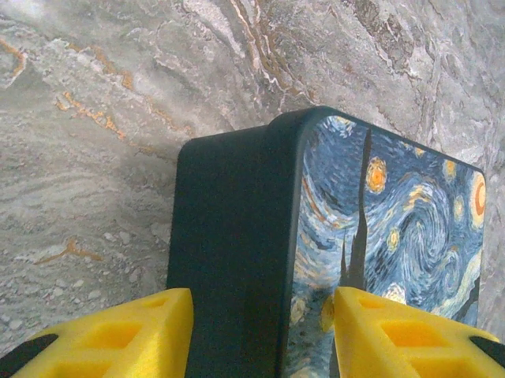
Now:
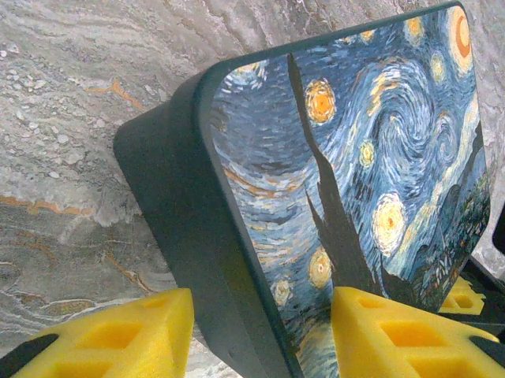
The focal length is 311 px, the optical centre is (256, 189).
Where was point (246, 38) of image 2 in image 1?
hidden
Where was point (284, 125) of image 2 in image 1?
moved
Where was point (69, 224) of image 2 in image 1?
out of view
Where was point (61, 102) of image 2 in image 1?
[10, 286]
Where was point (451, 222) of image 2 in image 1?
hidden
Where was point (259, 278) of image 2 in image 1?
moved
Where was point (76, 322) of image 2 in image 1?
on the gripper
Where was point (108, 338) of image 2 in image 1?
on the gripper
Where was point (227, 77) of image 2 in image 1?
moved
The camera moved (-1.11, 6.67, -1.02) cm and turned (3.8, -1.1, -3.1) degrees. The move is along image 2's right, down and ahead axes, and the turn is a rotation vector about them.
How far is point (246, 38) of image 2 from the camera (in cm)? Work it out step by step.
Match in image 1: hidden, so can't triangulate
Estimated depth ~ 16.4 cm
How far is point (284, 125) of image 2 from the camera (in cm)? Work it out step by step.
Match in image 1: it moved, so can't triangulate
Estimated depth ~ 7.8 cm
